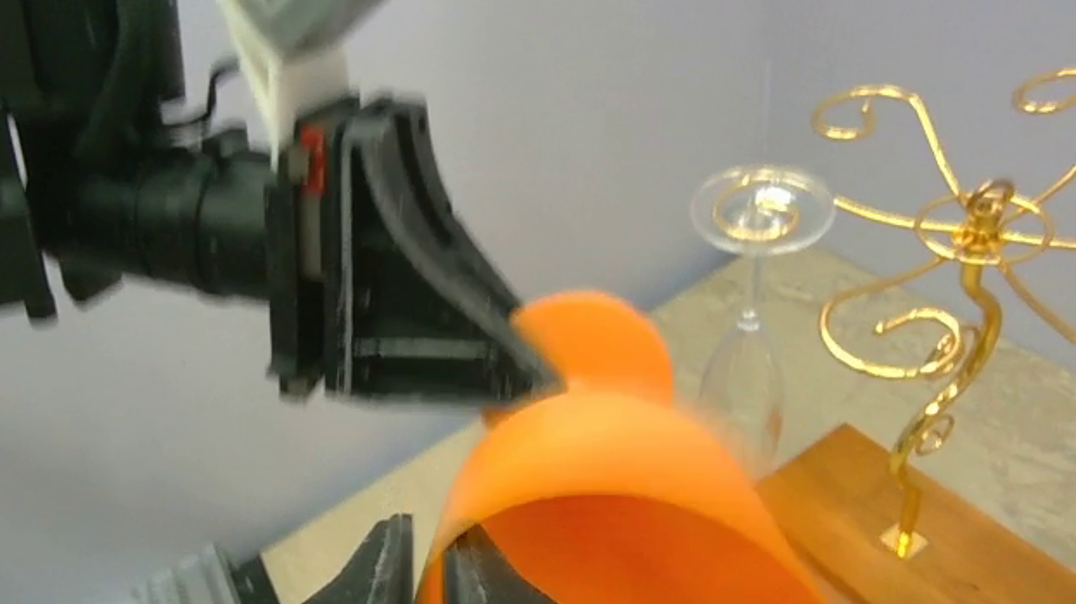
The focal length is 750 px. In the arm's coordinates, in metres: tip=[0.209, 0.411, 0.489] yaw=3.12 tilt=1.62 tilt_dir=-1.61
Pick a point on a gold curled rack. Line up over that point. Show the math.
Gold curled rack: pixel (983, 244)
Where the gripper would land: below the image
Gap right in the image ≈ 0.246 m
Gap up in the image ≈ 0.229 m
Image right, in the arm's axes = (cos(yaw), sin(yaw)) = (cos(3.12), sin(3.12)) = (-1.000, 0.022)
Image up, in the arm's axes = (-sin(yaw), cos(yaw)) = (-0.022, -1.000)
Move = gap right * image right + gap up * image up = 0.246 * (-1.000, 0.022) + 0.229 * (-0.022, -1.000) = (-0.251, -0.224) m
Target = tip + move = (0.209, 0.411) + (-0.251, -0.224) = (-0.042, 0.187) m
Length of the move = sqrt((-0.251)^2 + (-0.224)^2) = 0.336 m
Lined up before moving (within 0.02 m)? 0.336 >= 0.02, so no
